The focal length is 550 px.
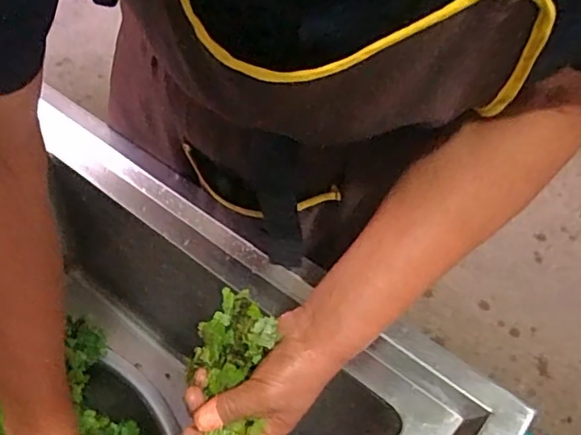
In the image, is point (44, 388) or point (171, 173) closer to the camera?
point (44, 388)

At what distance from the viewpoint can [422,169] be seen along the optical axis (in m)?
0.44

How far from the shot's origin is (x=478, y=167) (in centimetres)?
41.8

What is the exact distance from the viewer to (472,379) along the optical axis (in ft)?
1.63

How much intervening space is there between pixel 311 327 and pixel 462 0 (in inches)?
9.99

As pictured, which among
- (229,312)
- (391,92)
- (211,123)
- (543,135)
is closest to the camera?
(391,92)

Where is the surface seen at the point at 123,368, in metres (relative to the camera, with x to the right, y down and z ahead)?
(-0.194, 0.176, 0.605)

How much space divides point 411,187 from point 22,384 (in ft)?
1.09

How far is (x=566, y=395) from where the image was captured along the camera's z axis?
51.63 inches

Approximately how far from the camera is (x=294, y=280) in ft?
1.76

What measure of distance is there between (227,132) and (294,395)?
216 millimetres

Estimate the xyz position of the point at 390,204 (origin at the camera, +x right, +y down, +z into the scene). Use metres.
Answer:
(0.075, -0.009, 0.447)

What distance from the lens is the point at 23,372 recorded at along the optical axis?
0.38 metres

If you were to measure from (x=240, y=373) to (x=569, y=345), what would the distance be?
1.20m

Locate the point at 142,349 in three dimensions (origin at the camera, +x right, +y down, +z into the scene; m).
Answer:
(-0.200, 0.179, 0.708)

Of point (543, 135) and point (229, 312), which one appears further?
point (229, 312)

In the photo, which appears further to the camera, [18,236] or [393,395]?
[393,395]

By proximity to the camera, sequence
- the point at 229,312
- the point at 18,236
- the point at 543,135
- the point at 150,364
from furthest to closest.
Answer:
the point at 150,364, the point at 229,312, the point at 543,135, the point at 18,236

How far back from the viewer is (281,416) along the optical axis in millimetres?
427

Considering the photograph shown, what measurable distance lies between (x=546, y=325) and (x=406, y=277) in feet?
3.77

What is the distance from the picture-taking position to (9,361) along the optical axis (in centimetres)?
37.5

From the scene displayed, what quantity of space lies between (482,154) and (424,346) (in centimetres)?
18.8

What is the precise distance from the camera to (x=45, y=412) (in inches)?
15.48
